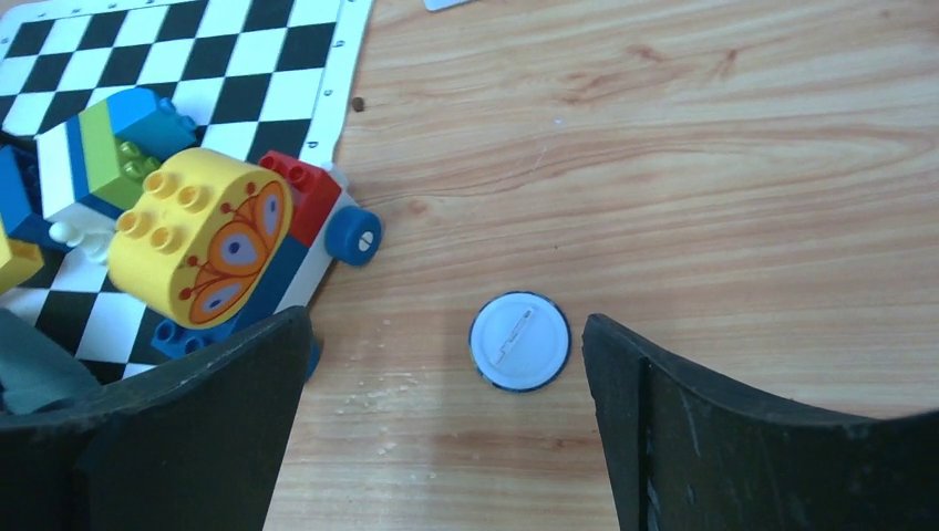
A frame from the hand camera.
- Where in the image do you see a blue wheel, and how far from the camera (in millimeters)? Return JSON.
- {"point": [356, 235], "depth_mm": 215}
